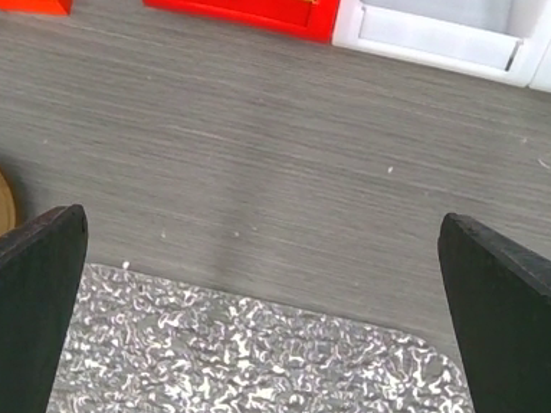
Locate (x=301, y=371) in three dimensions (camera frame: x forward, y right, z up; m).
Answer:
(0.374, 0.015, -0.096)

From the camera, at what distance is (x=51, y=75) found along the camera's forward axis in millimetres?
401

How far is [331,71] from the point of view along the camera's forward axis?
39.8cm

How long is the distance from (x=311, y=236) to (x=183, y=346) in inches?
3.96

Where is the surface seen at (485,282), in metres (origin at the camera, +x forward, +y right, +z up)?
(0.121, 0.040, -0.014)

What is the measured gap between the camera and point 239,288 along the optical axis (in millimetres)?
382

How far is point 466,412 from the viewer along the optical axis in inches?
14.57

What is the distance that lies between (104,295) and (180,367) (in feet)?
0.207

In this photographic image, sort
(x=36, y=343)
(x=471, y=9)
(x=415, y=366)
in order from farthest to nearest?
(x=471, y=9) > (x=415, y=366) > (x=36, y=343)

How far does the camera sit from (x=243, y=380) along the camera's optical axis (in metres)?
0.374

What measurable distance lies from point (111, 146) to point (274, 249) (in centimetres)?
12.3

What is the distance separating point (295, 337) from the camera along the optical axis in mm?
377

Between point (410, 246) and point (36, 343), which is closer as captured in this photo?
point (36, 343)

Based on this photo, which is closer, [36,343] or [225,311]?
[36,343]

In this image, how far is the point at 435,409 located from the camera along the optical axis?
1.215ft

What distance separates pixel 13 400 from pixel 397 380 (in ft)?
0.959

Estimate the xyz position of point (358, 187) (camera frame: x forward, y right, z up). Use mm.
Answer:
(388, 52, 12)

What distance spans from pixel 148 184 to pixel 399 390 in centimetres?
19.4

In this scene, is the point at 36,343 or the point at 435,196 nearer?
the point at 36,343

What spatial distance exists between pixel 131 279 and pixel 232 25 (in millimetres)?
176

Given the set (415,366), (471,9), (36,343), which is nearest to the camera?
(36,343)

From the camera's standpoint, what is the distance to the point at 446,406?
37.0cm

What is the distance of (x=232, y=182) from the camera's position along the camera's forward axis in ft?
1.280
